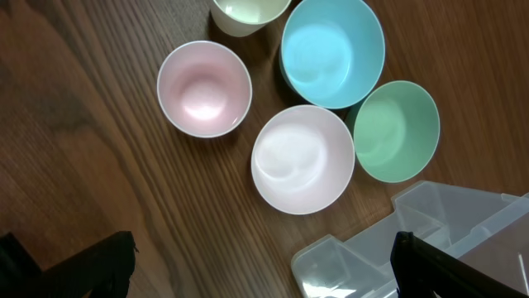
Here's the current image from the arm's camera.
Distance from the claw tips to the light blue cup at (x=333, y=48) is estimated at 0.29 meters.
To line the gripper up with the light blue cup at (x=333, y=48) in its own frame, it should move 0.08 meters to the right and 0.04 meters up.
